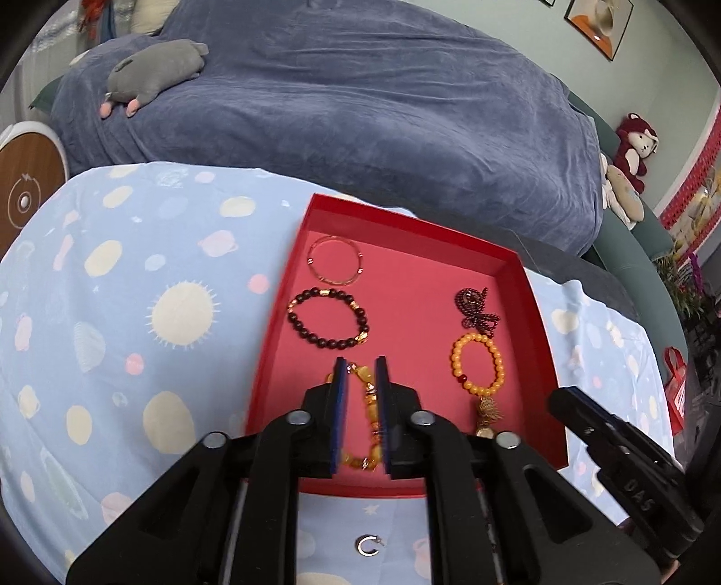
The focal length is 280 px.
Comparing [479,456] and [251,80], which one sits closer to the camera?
[479,456]

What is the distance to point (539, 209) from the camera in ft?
2.663

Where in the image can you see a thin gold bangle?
(336,267)

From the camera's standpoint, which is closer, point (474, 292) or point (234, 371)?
point (234, 371)

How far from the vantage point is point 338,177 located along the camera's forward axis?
0.719 meters

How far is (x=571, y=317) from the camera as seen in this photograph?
0.308 meters

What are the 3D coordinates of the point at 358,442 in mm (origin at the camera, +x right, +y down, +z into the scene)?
(-2, 106, 177)

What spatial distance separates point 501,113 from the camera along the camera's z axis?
871 millimetres

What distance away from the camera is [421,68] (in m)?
0.797

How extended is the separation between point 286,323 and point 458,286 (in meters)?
0.187

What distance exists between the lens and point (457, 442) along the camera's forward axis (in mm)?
66

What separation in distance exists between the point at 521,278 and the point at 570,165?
1.114 m

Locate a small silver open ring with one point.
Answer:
(368,546)

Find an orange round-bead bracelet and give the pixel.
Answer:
(478,363)

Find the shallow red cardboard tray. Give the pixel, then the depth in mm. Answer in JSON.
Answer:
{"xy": [421, 315], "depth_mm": 258}

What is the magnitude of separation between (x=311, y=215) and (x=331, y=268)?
5.8 centimetres

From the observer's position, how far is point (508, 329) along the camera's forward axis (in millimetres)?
274

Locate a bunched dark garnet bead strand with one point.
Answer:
(476, 311)

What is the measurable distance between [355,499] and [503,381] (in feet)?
0.563

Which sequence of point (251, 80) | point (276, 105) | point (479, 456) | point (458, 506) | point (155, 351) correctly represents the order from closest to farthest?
point (458, 506)
point (479, 456)
point (155, 351)
point (276, 105)
point (251, 80)

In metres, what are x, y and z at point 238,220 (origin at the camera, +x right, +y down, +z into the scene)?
(-0.133, -0.079, 0.273)

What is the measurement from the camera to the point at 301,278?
247mm
